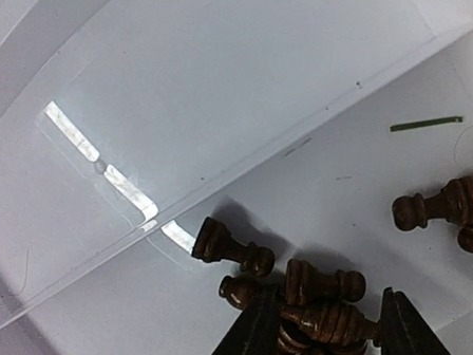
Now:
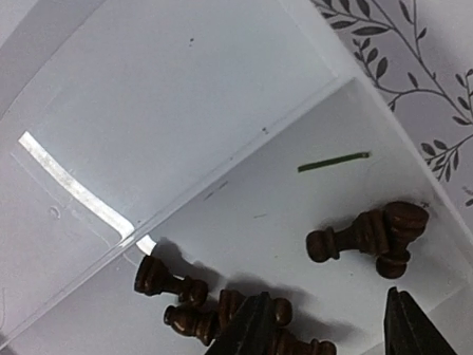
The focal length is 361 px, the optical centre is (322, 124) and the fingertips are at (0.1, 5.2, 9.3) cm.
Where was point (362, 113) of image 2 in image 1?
[461, 75]
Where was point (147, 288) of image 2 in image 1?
[206, 254]
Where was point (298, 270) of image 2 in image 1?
[378, 240]
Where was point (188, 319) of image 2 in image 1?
[248, 291]
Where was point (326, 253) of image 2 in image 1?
[415, 220]
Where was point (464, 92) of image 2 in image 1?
out of view
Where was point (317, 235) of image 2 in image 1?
[405, 200]
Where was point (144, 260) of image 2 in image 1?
[205, 222]
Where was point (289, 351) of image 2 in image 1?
[359, 329]
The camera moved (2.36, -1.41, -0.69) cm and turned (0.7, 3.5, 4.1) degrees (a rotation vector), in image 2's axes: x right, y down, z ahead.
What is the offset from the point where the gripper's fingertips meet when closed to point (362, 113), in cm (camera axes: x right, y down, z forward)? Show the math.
Match in image 1: (461, 75)
Lens distortion: too large to triangulate
Depth ≈ 12.4 cm
Right of the camera = (x - centre x) · depth / focal length = (362 - 322) · 12.4 / 361 = 1.4 cm
Down from the camera = (y - centre y) · depth / focal length = (113 - 124) · 12.4 / 361 = -0.4 cm
From the fingertips = (right, down, depth) - fingertips = (1.4, -0.4, 12.4) - (0.1, 5.2, 9.3) = (1.3, -5.6, 3.1) cm
If I closed now, would that point be between the fingertips? no
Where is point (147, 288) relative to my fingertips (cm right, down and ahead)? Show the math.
Match in image 1: (206, 254)
Lens distortion: too large to triangulate
Depth ≈ 11.4 cm
Right of the camera ≈ -6.5 cm
Down from the camera ≈ 6.1 cm
From the fingertips = (right, down, depth) - fingertips = (-6.5, 6.1, 11.4) - (0.1, 5.2, 9.3) = (-6.6, 0.9, 2.1) cm
If I closed now, would that point be between the fingertips? no
